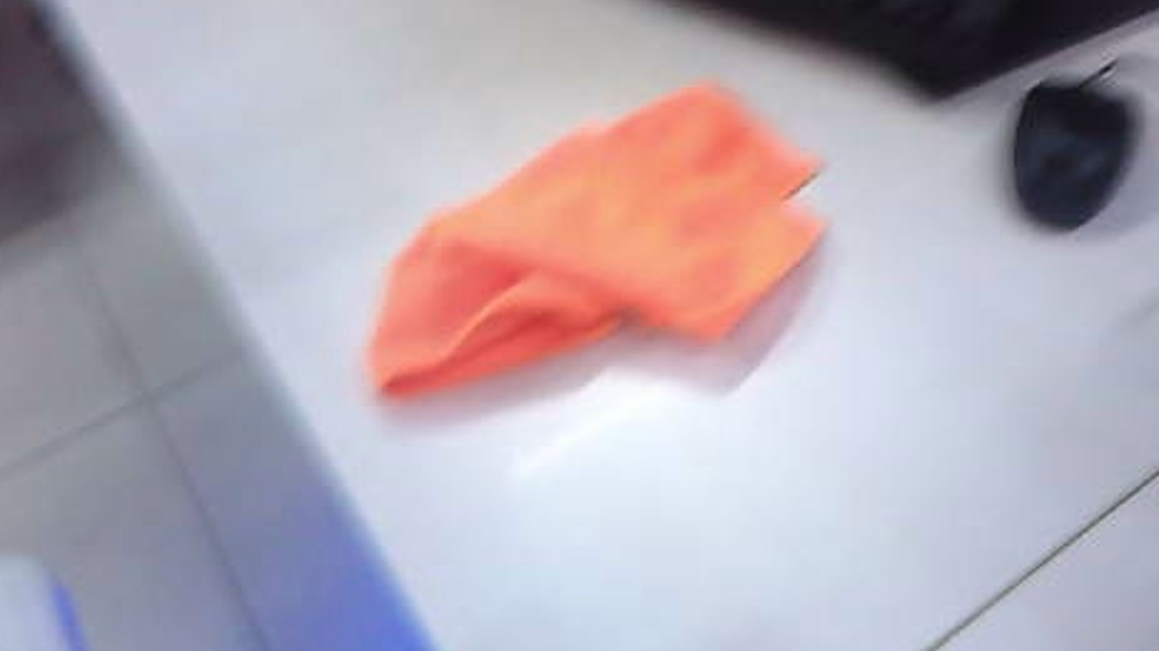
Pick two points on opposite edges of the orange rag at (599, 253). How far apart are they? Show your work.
True size ≈ 24.3 cm
Edge pixels: (370, 344), (815, 168)
Size in the image = √((815 - 370)² + (344 - 168)²) = 479 px
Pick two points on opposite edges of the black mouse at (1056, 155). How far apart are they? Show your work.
True size ≈ 5.7 cm
Edge pixels: (1013, 155), (1132, 155)
Size in the image = 1132 - 1013 = 119 px
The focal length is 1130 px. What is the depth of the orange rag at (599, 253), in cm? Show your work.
Distance = focal length · true size / size in the image = 1130 · 24.3 / 479 = 57.3 cm
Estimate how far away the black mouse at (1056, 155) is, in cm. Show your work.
Distance = focal length · true size / size in the image = 1130 · 5.7 / 119 = 54.1 cm
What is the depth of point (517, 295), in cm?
51.0
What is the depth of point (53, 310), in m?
1.64
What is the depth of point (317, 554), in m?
1.34
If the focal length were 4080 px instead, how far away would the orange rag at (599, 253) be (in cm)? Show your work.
Distance = focal length · true size / size in the image = 4080 · 24.3 / 479 = 207.0 cm
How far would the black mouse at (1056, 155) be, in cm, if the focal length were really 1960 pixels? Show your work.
Distance = focal length · true size / size in the image = 1960 · 5.7 / 119 = 93.9 cm
